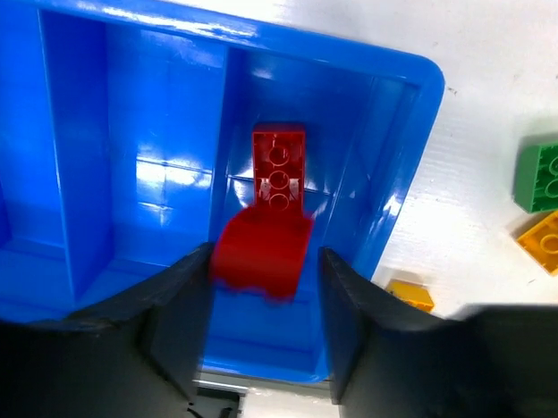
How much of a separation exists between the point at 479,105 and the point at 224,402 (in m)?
0.355

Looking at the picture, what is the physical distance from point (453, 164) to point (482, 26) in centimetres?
8.4

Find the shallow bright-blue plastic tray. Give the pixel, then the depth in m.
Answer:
(333,51), 0.135 m

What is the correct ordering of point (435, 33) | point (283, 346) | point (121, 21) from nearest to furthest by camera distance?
point (121, 21) → point (435, 33) → point (283, 346)

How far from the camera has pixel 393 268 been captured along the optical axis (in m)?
0.282

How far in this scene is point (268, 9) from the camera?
7.95 inches

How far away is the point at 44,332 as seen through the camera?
0.140ft

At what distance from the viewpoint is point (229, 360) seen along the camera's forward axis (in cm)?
21.9

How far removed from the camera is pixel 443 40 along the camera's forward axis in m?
0.205

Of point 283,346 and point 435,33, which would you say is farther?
point 283,346

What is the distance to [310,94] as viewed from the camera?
0.219 metres

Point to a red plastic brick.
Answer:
[260, 244]

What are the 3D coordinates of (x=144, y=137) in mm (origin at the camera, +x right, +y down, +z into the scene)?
(-90, -48, 236)

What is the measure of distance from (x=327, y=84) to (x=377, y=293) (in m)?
0.158

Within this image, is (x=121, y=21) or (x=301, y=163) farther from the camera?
(x=301, y=163)

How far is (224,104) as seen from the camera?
171 millimetres

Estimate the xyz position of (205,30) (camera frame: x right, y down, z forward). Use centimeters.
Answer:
(-2.8, -6.7, 13.3)

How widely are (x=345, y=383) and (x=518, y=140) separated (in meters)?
0.221

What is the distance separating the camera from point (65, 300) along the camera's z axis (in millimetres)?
233
